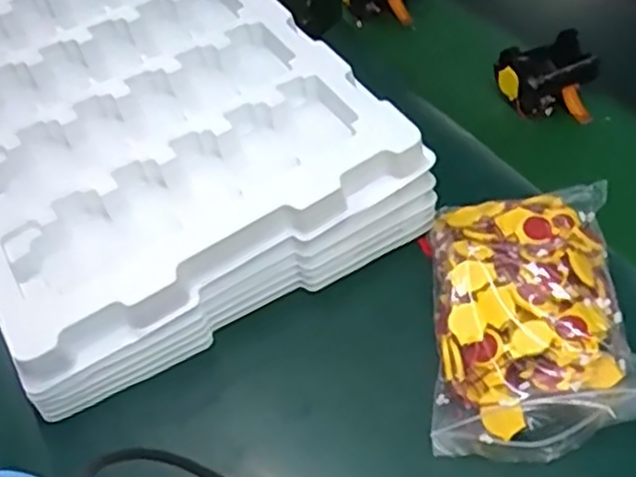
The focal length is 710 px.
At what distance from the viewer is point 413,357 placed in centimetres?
36.7

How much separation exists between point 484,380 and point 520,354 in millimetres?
22

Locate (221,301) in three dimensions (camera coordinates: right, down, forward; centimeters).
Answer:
(-5.3, 3.5, 39.4)

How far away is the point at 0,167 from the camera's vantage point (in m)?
0.451

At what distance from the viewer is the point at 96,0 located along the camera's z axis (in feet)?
1.784

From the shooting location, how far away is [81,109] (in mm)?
469

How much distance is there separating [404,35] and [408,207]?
0.280m

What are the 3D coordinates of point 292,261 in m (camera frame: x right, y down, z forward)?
(-0.014, 0.013, 0.401)

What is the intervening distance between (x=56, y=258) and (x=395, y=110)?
20.8 centimetres

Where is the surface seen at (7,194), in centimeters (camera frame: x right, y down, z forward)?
(-18.8, -2.7, 44.0)

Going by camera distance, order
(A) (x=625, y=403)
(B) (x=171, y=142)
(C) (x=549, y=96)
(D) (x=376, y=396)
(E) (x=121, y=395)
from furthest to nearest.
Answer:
(C) (x=549, y=96) → (B) (x=171, y=142) → (E) (x=121, y=395) → (D) (x=376, y=396) → (A) (x=625, y=403)

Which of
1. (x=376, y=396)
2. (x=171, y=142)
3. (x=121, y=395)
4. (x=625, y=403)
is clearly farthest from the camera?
(x=171, y=142)

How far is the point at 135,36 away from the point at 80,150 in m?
0.100

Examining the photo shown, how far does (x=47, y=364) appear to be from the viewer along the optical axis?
1.176 feet

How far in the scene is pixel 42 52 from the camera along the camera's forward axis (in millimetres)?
513

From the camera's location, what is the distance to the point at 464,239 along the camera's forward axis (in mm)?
400

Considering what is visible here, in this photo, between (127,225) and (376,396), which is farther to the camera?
(127,225)

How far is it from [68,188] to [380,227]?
0.187 metres

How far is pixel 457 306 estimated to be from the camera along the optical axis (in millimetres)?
367

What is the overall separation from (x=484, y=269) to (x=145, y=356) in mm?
187

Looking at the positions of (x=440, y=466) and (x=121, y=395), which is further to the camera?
(x=121, y=395)

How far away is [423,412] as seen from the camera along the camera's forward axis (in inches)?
13.57
